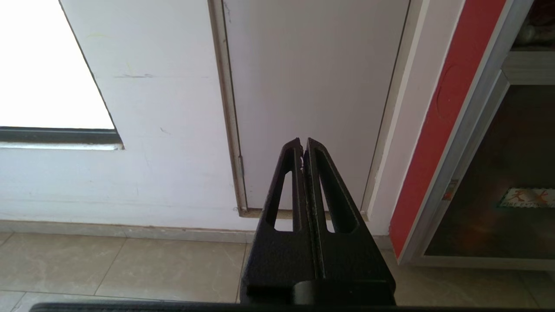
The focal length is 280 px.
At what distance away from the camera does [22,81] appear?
104.7cm

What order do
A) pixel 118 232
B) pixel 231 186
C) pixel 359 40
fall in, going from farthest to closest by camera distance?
1. pixel 118 232
2. pixel 231 186
3. pixel 359 40

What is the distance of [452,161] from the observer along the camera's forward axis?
772 mm

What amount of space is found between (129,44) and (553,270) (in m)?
1.67

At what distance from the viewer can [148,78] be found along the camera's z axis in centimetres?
90.1

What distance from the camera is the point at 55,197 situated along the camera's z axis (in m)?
1.34

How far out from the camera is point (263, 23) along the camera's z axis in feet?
2.63

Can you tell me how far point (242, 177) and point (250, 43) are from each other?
549mm

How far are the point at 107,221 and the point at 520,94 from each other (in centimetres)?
168.2

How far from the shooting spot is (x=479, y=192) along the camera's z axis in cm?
83.3

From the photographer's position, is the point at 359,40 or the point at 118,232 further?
the point at 118,232

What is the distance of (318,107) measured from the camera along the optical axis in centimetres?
95.2

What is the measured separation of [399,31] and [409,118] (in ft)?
0.88

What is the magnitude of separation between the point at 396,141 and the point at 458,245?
44.5 centimetres

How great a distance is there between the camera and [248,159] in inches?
44.00

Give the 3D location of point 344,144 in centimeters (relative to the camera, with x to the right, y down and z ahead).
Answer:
(24.8, -5.6, 103.2)

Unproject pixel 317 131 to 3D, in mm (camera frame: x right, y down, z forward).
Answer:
(144, -98, 1008)

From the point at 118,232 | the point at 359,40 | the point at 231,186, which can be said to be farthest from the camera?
the point at 118,232

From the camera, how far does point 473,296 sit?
3.607 ft

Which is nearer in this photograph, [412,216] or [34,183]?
[412,216]

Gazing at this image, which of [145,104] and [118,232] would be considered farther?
[118,232]

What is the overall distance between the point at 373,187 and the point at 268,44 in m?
0.69

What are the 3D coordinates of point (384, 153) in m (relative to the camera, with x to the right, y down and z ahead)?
(0.391, -0.021, 1.023)
